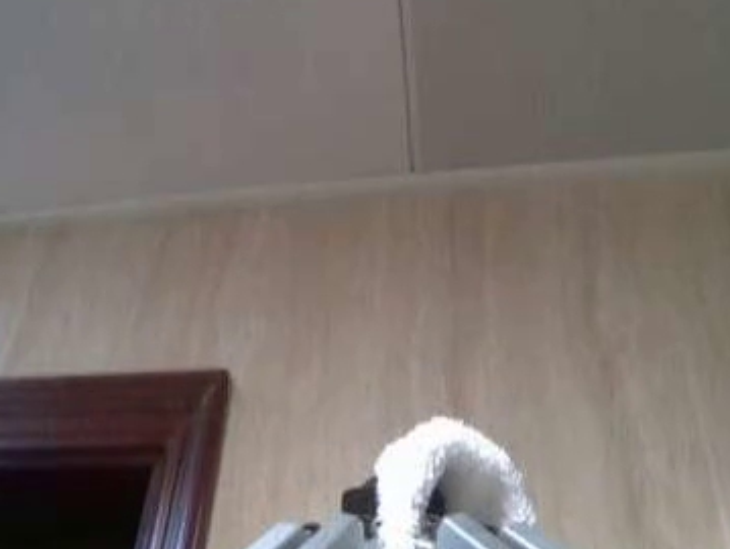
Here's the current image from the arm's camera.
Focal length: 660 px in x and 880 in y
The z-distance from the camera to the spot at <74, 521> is 29.1 inches.
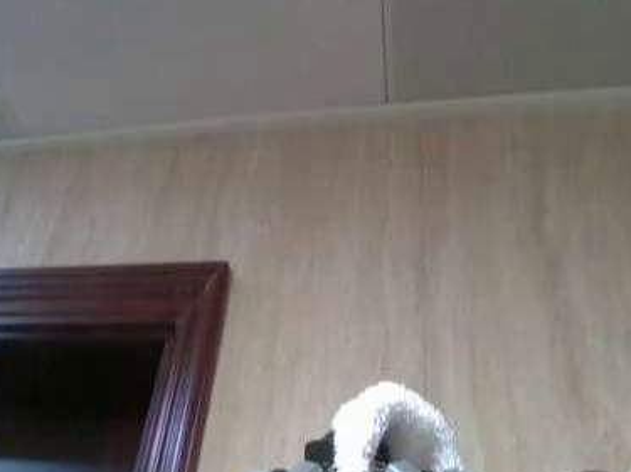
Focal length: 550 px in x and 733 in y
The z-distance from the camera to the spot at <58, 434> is 29.2 inches.
